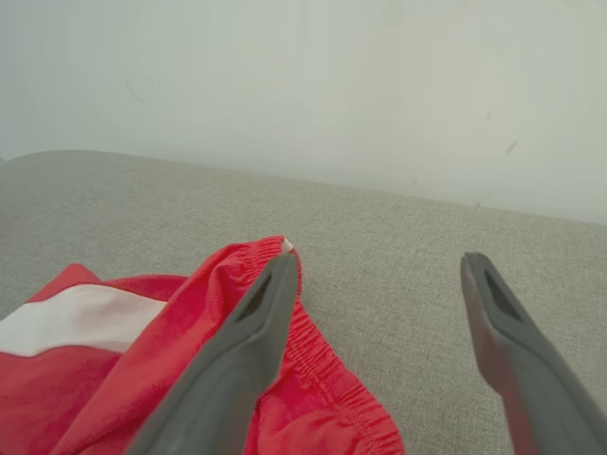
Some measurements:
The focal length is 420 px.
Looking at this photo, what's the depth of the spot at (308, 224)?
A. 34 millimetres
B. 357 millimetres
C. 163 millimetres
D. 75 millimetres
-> B. 357 millimetres
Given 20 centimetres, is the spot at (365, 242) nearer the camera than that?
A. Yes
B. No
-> B. No
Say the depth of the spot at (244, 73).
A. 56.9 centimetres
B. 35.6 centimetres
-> A. 56.9 centimetres
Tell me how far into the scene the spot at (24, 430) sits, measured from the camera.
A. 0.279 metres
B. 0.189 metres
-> B. 0.189 metres
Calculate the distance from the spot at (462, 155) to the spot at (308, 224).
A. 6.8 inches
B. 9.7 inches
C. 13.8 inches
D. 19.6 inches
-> B. 9.7 inches
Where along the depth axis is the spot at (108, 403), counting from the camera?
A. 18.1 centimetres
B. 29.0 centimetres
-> A. 18.1 centimetres
